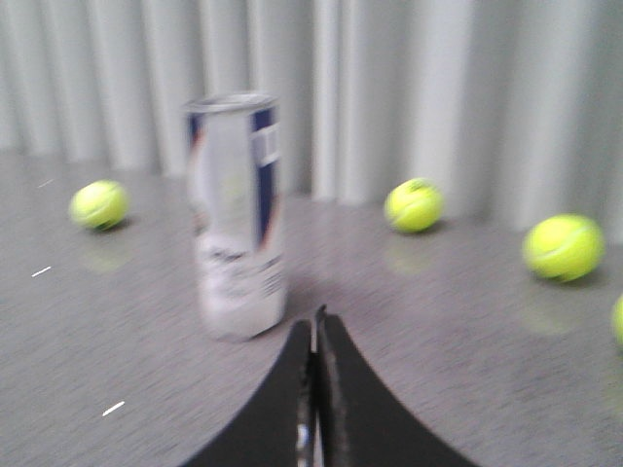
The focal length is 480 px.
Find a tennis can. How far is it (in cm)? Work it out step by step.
Position in the image: (235, 187)
Edge pixels: (193, 219), (283, 214)
Size in pixels = sqrt((283 - 193)^2 + (219 - 214)^2) = 90 px
Real size: about 7.6 cm
Depth = focal length * real size / size in pixels = 480 * 7.6 / 90 = 40.5 cm
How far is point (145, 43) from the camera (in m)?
0.88
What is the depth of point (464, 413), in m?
0.35
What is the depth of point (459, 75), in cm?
61.9
